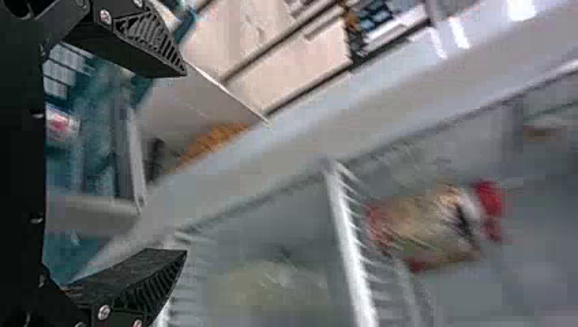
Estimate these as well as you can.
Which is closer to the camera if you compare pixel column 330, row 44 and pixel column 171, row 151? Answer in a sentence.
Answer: Looking at pixel column 330, row 44 and pixel column 171, row 151, the camera sits closer to pixel column 171, row 151.
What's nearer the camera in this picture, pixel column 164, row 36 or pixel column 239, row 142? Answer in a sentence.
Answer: Comparing how far pixel column 164, row 36 and pixel column 239, row 142 are from the camera, the nearer is pixel column 164, row 36.
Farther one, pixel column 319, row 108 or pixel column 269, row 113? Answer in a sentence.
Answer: Seen from the camera, of pixel column 319, row 108 and pixel column 269, row 113 the further one is pixel column 269, row 113.
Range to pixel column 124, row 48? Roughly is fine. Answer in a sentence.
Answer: From the look of it, pixel column 124, row 48 is 131 millimeters from the camera.
